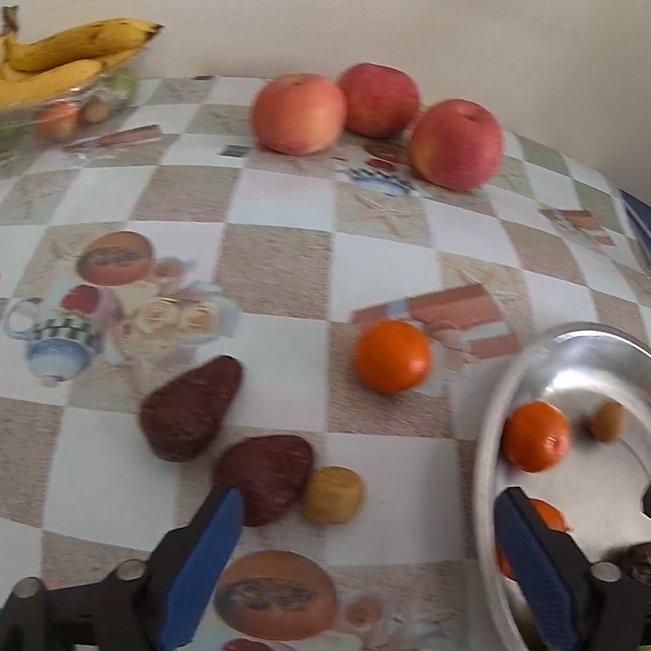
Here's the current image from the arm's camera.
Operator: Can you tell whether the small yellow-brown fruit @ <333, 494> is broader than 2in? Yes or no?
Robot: no
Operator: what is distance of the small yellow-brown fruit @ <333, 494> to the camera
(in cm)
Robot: about 15.0cm
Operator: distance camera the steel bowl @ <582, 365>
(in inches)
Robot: about 8.8in
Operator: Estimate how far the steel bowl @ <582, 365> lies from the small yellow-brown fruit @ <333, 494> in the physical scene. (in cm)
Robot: about 17.4cm
